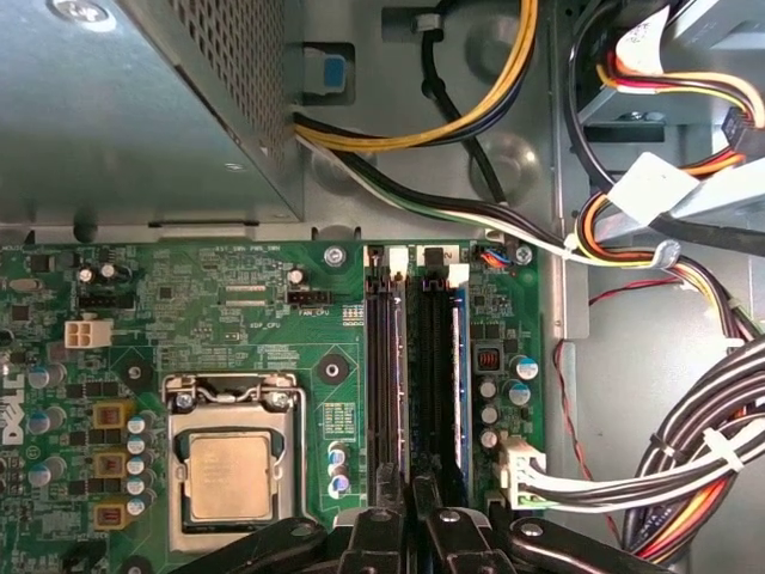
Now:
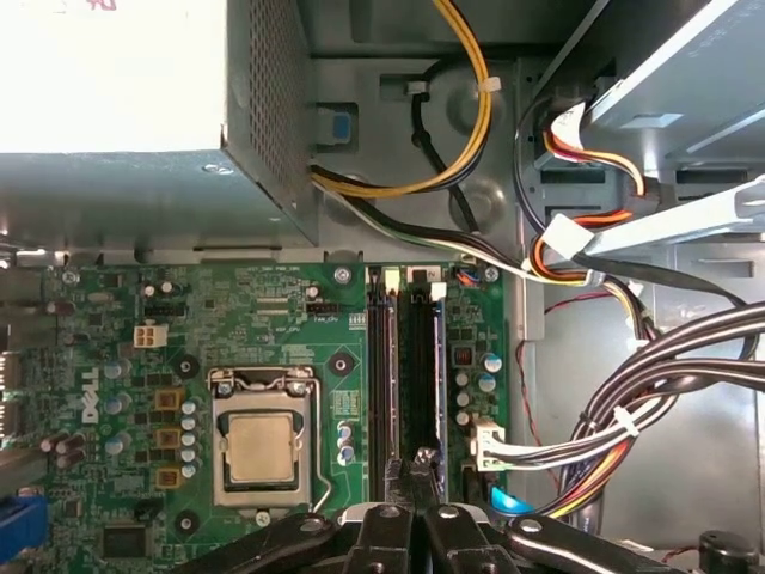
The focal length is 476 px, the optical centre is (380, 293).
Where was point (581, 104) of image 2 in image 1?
[663, 11]
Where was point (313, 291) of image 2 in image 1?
[297, 275]
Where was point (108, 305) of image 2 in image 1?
[37, 295]
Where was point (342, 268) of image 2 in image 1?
[334, 247]
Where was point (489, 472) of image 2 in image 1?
[524, 511]
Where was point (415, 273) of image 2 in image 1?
[428, 252]
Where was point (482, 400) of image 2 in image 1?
[512, 414]
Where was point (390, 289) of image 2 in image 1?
[395, 273]
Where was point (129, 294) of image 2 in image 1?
[64, 281]
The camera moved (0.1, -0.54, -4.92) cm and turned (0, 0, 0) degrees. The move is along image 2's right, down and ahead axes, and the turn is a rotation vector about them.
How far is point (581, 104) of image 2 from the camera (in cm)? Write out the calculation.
Same point in image 1: (663, 11)
Lens distortion: small
Corrected for the turn = (663, 11) rotated by (0, 0, 0) degrees = (663, 11)
Disparity in y = 11 - 104 = -93 px
Pixels from centre = 11 - 293 = -282 px
Depth = (focal length × move down - pixels from centre × move ahead) / disparity = (476 × (-0.54) - (-282) × (-4.92)) / (-93) = (-257.04 - 1387.44) / (-93) = -1644.48 / (-93) = 17.7 cm
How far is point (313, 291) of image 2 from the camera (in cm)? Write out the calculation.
Same point in image 1: (297, 275)
Lens distortion: small
Corrected for the turn = (297, 275) rotated by (0, 0, 0) degrees = (297, 275)
Disparity in x = 297 - 313 = -16 px
Pixels from centre = 297 - 380 = -83 px
Depth = (focal length × move right - pixels from centre × move ahead) / disparity = (476 × 0.1 - (-83) × (-4.92)) / (-16) = (47.6 - 408.36) / (-16) = -360.76 / (-16) = 22.5 cm
